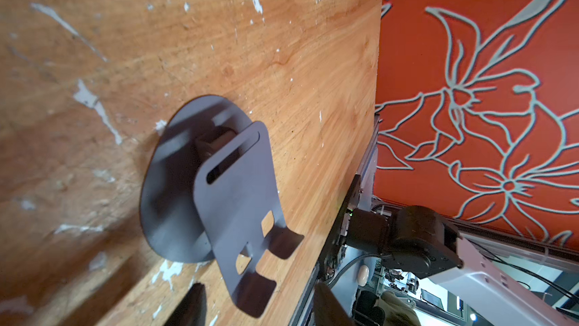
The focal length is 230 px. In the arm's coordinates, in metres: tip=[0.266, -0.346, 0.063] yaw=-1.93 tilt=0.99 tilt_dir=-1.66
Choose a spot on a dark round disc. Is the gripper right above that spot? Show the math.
Dark round disc: at (172, 226)
Spot straight below the gripper: (190, 257)
Offset right in the picture ≈ -0.009 m
Offset up in the picture ≈ 0.020 m
Picture right, in the arm's axes = (cos(yaw), sin(yaw)) = (cos(-1.93), sin(-1.93)) = (-0.352, -0.936)
Picture up, in the arm's axes = (-sin(yaw), cos(yaw)) = (0.936, -0.352)
Move = offset right × picture right + offset up × picture up = -0.009 × (-0.352, -0.936) + 0.020 × (0.936, -0.352) = (0.022, 0.001) m
Goal = tip + move = (0.266, -0.346) + (0.022, 0.001) = (0.288, -0.345) m
Length of the move = √(0.022² + 0.001²) = 0.022 m
Lined up (within 0.02 m)? 0.022 ≥ 0.02, so no
